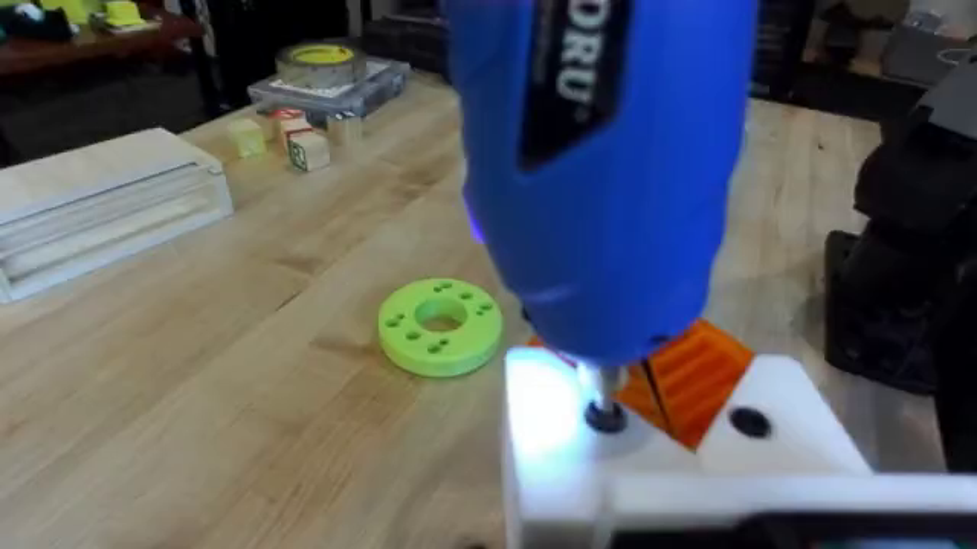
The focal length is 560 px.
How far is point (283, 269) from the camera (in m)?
0.46
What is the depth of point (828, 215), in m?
0.58
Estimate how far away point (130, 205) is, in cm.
47.0
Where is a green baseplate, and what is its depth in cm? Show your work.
Pixel: (438, 322)
Opposite edges: (379, 327), (501, 327)
Apparent size = 501 - 379 = 122 px
True size: about 8.5 cm
Depth = focal length * true size / apparent size = 560 * 8.5 / 122 = 39.0 cm
